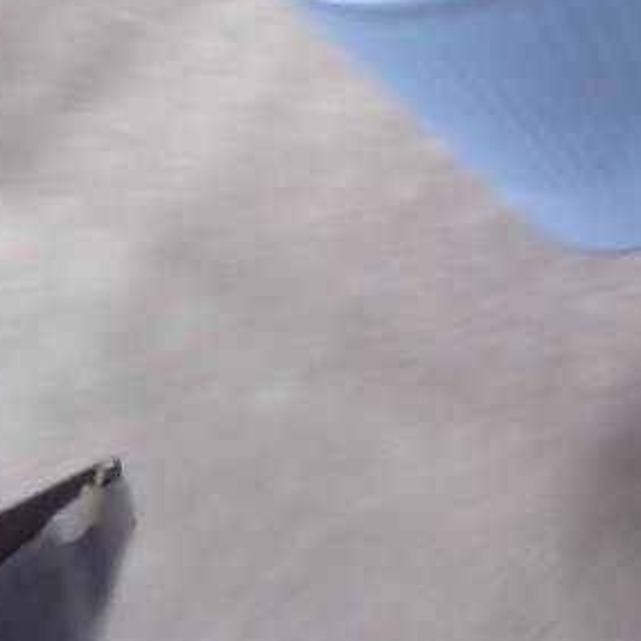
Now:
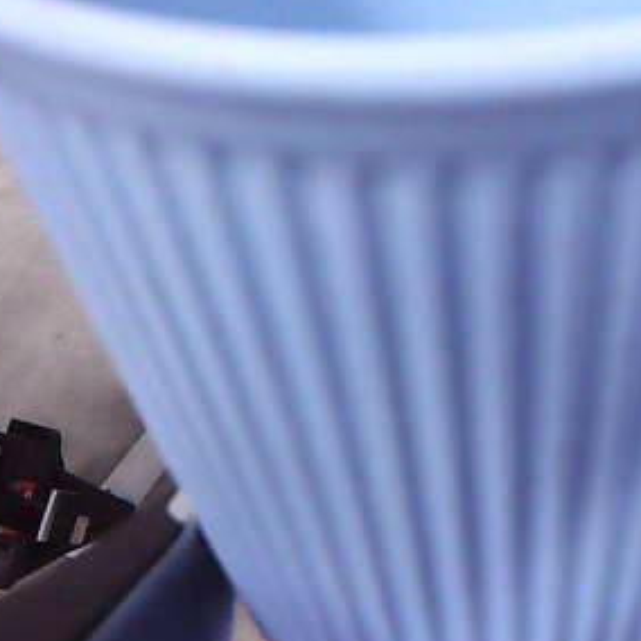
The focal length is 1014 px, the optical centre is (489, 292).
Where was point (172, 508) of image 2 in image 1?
on the gripper
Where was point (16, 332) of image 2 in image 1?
out of view
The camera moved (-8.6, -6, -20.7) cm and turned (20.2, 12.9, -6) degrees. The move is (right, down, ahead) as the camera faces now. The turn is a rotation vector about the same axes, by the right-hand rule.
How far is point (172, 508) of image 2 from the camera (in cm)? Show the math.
Match in image 1: it moves with the camera, so can't triangulate
Depth by eye ≈ 11.4 cm
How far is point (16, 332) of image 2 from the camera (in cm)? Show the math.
Match in image 1: out of view, so can't triangulate
Depth by eye ≈ 57.4 cm
